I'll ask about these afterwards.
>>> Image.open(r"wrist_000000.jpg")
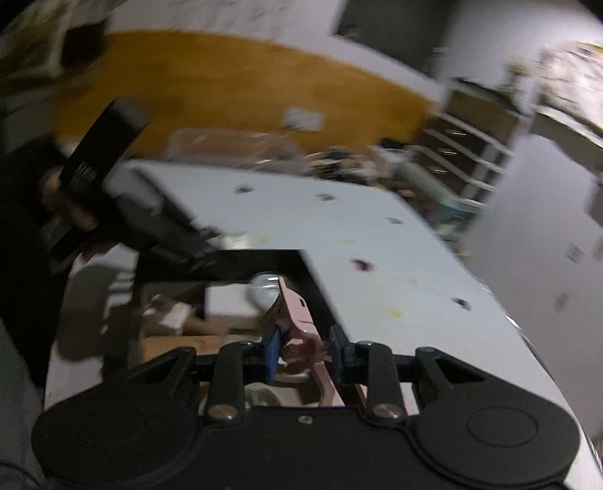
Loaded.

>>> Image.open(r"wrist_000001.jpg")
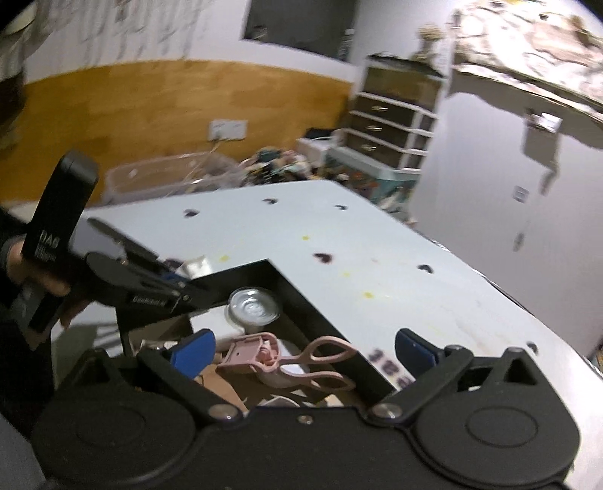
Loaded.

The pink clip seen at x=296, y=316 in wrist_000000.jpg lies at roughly 14 centimetres from the camera.
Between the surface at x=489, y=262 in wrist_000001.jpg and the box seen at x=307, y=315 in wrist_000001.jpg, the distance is 106 centimetres.
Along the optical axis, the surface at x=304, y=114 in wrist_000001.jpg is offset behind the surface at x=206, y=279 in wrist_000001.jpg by 100 centimetres.
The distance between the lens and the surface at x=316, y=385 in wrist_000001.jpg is 25 centimetres.
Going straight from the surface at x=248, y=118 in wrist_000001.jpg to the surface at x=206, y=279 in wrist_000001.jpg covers 107 centimetres.
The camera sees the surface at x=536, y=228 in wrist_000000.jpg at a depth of 83 centimetres.
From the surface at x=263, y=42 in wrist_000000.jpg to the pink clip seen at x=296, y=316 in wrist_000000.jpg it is 113 centimetres.
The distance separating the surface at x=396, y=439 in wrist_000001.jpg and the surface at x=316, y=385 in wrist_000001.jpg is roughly 21 centimetres.
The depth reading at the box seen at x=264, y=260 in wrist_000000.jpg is 29 centimetres.
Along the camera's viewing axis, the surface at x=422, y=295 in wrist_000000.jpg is 42 centimetres out.
